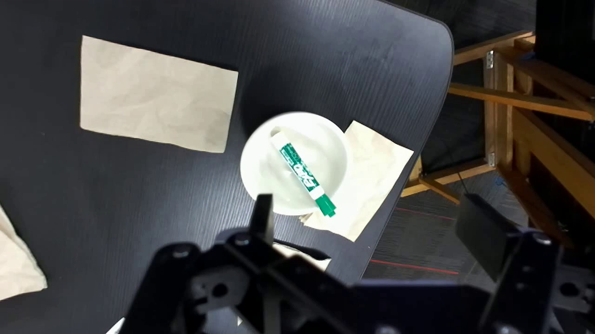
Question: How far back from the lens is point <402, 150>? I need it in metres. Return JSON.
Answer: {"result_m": 0.469}

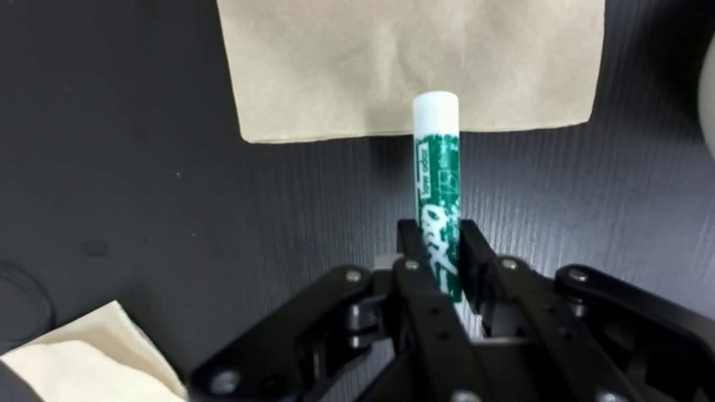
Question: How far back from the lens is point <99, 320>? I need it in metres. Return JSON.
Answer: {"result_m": 0.256}

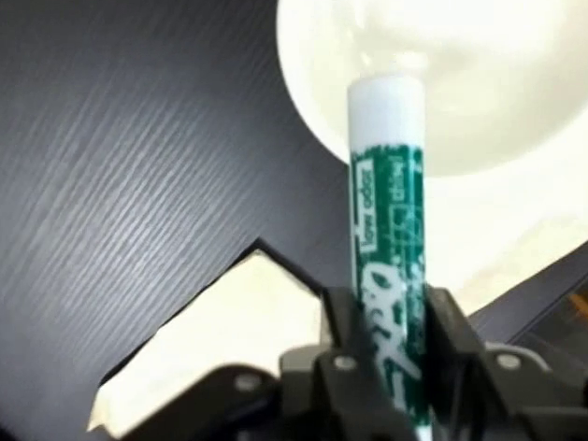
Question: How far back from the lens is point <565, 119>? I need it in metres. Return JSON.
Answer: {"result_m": 0.286}

